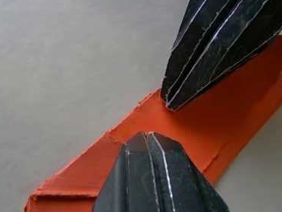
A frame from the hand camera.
From where this photo was taken, how far away is pixel x=271, y=13? No need to be exact. Tell me briefly.
Pixel x=271, y=13 lies at roughly 95 mm from the camera.
Camera-to-pixel x=10, y=94 range? No need to be exact. Tell me briefly.
The depth of pixel x=10, y=94 is 108 mm.
Please tell me the depth of pixel x=141, y=1 as seen from the camera. No need to be exact. Tell me briefly.
From the lens, pixel x=141, y=1 is about 145 mm away.
Work out which of pixel x=259, y=11 and pixel x=141, y=36 is closer to the camera. Use a full sentence.
When pixel x=259, y=11 and pixel x=141, y=36 are compared by distance to the camera, the closer is pixel x=259, y=11.
